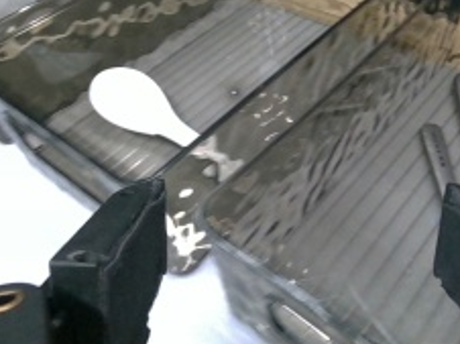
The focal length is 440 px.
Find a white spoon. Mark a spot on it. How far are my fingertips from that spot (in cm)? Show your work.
Where the fingertips would meet: pixel (292, 202), depth ≈ 11.2 cm
White spoon: pixel (127, 98), depth ≈ 29.7 cm
Ahead = object depth - fingertip depth = 29.7 - 11.2 = 18.5 cm
Right of the fingertips ≈ -9.6 cm
Down from the fingertips ≈ -5.9 cm
Straight-line distance = √(ahead² + right² + down²) = √(18.5² + (-9.6)² + (-5.9)²) = 21.7 cm
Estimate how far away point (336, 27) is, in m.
0.228
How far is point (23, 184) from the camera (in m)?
0.278
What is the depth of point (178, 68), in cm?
34.1
